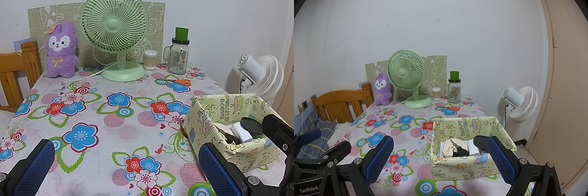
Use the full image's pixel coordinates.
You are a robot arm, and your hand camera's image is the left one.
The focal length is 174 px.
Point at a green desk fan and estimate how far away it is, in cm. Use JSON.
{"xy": [115, 35], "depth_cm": 51.3}
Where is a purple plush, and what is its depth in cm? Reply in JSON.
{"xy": [62, 49], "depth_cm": 62.0}
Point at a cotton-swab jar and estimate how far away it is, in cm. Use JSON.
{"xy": [150, 59], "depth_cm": 71.5}
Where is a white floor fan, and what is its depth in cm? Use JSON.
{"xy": [259, 74], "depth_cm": 69.3}
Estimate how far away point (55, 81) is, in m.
0.634
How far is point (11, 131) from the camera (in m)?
0.372
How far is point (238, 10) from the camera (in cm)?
71.6
